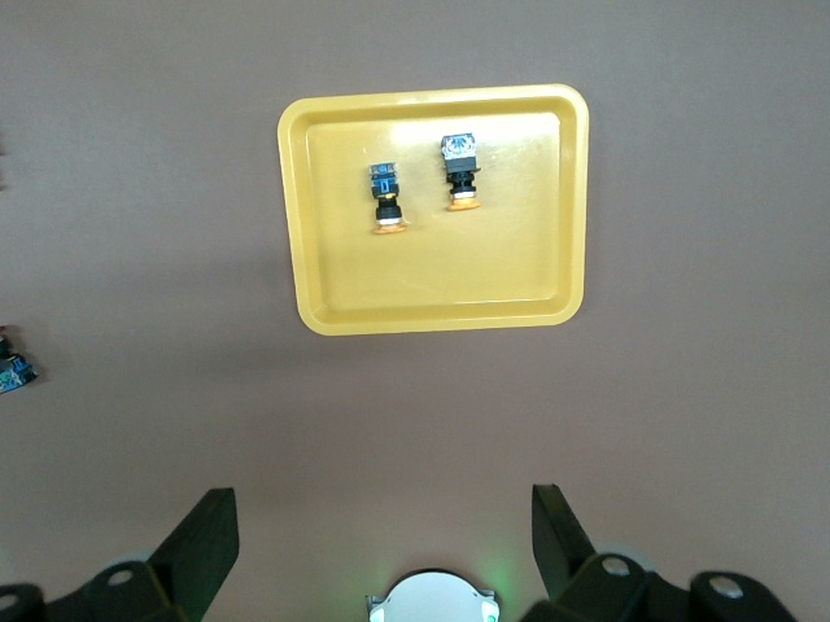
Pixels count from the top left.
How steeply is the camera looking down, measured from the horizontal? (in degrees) 75
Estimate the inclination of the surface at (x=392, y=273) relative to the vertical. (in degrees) 89
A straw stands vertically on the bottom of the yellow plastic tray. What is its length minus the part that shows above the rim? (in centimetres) 2.3
